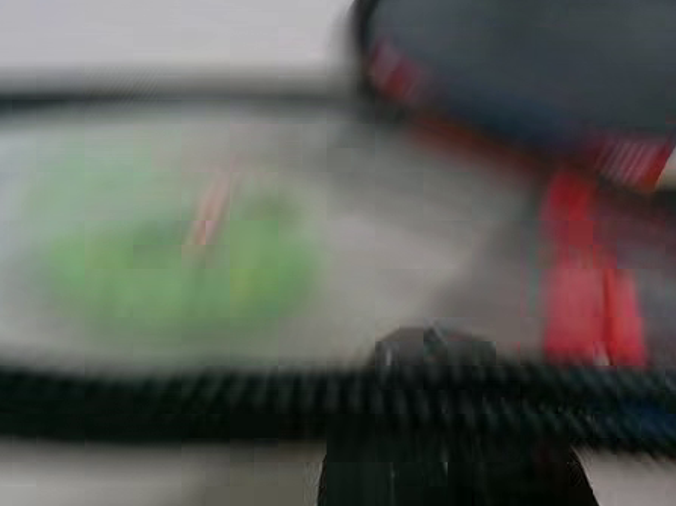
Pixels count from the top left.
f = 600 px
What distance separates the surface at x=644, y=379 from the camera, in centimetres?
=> 7.9 cm
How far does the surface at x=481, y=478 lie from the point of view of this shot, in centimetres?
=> 6.3 cm
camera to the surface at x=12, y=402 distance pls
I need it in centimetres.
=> 8.0 cm
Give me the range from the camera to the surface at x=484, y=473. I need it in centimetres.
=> 6.4 cm
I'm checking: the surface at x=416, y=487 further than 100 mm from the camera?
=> no
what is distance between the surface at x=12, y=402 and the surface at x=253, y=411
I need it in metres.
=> 0.032 m
